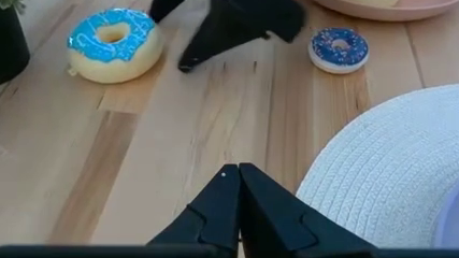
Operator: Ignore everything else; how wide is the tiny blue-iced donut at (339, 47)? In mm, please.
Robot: 48 mm
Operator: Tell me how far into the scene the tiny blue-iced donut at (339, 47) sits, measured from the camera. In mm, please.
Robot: 291 mm
